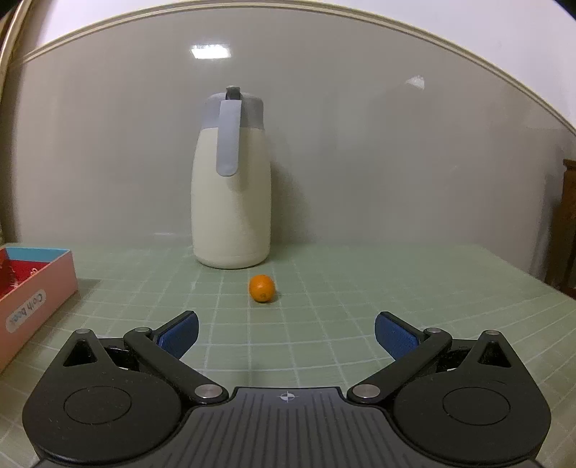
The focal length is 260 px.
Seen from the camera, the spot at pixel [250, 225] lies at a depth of 0.387 meters.
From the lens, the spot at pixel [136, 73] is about 0.416 meters away.
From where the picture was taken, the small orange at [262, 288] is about 0.300 meters away.
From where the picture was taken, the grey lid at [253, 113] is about 0.354 meters away.
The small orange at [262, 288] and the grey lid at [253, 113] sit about 0.247 meters from each other.
